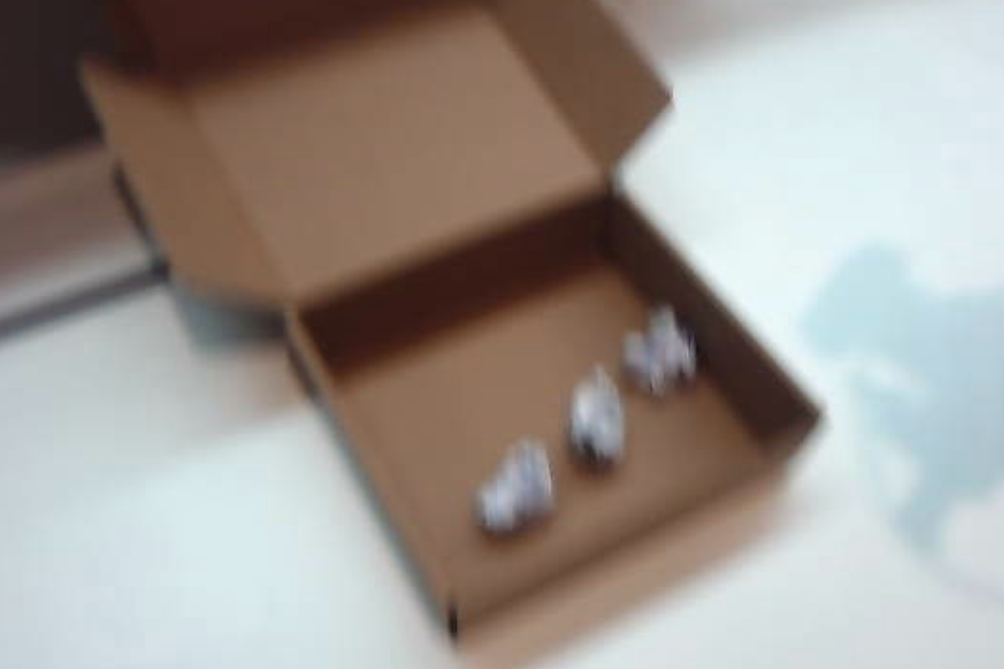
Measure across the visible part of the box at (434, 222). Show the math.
Real size ≈ 24.0 cm
Opposite edges: (276, 306), (667, 100)
Apparent size = √((667 - 276)² + (306 - 100)²) = 442 px
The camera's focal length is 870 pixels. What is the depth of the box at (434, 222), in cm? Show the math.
Distance = focal length · real size / apparent size = 870 · 24.0 / 442 = 47.2 cm
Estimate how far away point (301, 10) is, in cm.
52.4
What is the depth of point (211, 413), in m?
0.482
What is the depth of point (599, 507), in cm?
45.4
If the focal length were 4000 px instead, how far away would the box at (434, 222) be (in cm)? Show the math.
Distance = focal length · real size / apparent size = 4000 · 24.0 / 442 = 217.2 cm
